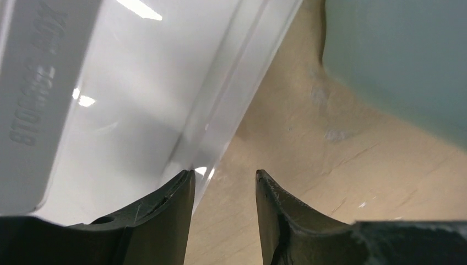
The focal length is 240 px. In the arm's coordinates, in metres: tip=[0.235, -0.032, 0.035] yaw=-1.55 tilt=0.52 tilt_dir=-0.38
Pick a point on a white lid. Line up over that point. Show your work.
White lid: pixel (110, 110)
Where the gripper would land: (218, 157)
Error right in the image: about -0.066 m
Error up in the image: about 0.038 m
Image right, in the arm's axes = (cos(yaw), sin(yaw)) = (cos(-1.55), sin(-1.55)) = (0.021, -1.000)
Image up, in the arm's axes = (-sin(yaw), cos(yaw)) = (1.000, 0.021)
Move = error right * image right + error up * image up = -0.066 * (0.021, -1.000) + 0.038 * (1.000, 0.021) = (0.037, 0.067) m
New position = tip + move = (0.235, -0.032) + (0.037, 0.067) = (0.272, 0.035) m
Length of the move = sqrt(0.037^2 + 0.067^2) = 0.077 m
Lined up to begin with (within 0.02 m)? 0.077 >= 0.02, so no
